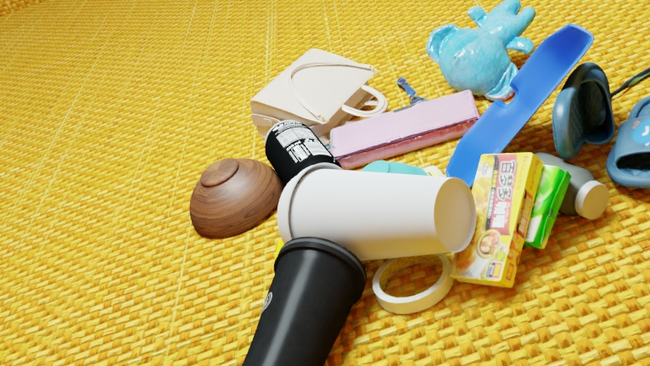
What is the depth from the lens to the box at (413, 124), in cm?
118.0
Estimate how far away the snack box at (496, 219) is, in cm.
87.5
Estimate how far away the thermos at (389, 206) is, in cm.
90.7
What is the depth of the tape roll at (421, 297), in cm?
89.9
